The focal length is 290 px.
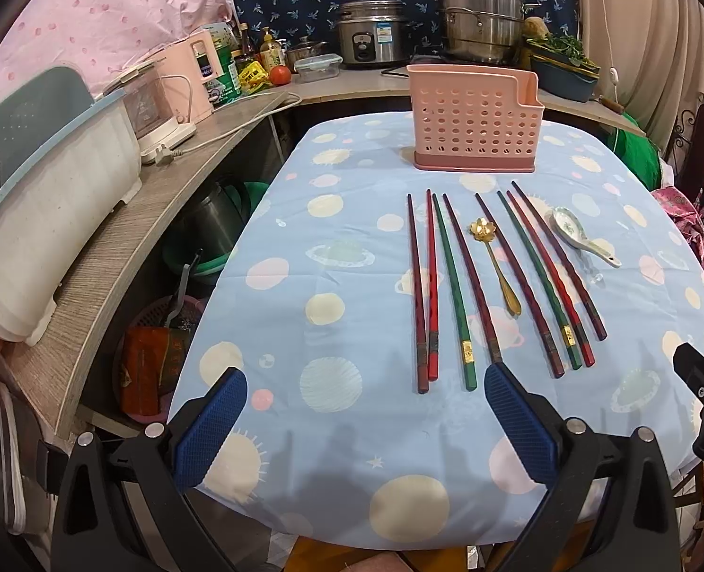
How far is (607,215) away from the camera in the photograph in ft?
0.874

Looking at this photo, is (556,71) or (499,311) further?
(556,71)

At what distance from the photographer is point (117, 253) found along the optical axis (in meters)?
0.268

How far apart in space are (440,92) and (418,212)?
160mm

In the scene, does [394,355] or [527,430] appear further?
[394,355]

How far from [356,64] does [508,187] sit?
0.756 meters

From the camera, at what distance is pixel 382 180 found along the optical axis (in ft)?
1.216

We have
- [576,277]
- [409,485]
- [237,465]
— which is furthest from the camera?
[576,277]

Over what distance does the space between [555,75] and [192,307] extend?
1095mm

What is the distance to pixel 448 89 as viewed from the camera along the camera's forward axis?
0.279m

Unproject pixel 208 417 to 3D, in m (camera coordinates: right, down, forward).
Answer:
(-0.047, 0.042, 0.079)

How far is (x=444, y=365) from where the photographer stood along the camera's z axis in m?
0.207

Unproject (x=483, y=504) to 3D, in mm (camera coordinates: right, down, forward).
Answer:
(85, 145, 137)

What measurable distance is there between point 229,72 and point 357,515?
0.978 m

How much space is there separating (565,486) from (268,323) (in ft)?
0.815

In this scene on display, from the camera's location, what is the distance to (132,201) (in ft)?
1.163

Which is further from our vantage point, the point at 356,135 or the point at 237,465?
the point at 356,135

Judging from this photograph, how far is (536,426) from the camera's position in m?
0.065

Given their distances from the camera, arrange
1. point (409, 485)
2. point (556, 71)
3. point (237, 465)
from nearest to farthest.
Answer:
point (409, 485)
point (237, 465)
point (556, 71)

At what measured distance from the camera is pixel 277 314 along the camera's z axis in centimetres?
26.1

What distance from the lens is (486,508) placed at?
0.134m

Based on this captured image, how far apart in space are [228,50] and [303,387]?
0.909m

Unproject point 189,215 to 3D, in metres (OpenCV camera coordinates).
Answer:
(-0.349, -0.148, 0.539)
